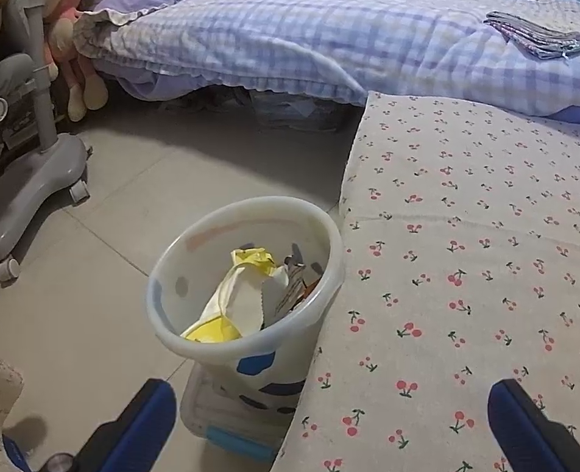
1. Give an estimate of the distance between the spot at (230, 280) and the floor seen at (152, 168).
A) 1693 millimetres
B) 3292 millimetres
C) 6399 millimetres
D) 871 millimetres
D
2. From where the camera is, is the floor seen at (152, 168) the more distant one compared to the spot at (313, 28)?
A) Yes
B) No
A
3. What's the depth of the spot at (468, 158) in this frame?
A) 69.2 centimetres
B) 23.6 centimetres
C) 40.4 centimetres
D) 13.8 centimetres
C
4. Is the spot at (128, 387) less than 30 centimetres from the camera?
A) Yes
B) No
B
